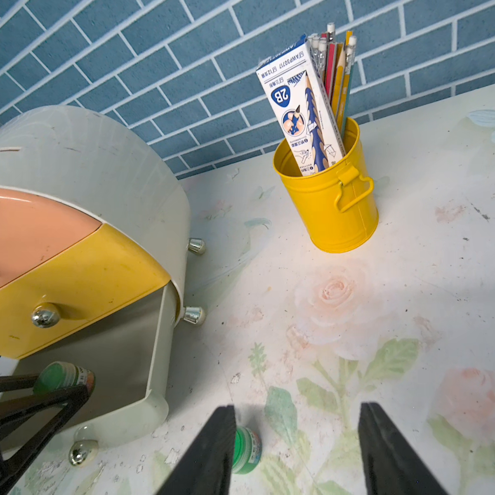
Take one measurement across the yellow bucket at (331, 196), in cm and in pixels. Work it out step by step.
True span: about 8.3 cm
Edges: (293, 202), (369, 177)
Apparent span = sqrt((369 - 293)^2 + (202 - 177)^2) = 80 px
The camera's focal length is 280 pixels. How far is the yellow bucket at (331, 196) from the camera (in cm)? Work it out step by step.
Depth = focal length * true span / apparent span = 280 * 8.3 / 80 = 29.1 cm
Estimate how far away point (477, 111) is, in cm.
39.0
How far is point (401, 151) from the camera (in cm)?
40.8
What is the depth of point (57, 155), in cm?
24.9
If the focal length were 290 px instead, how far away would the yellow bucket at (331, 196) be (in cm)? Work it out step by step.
Depth = focal length * true span / apparent span = 290 * 8.3 / 80 = 30.1 cm
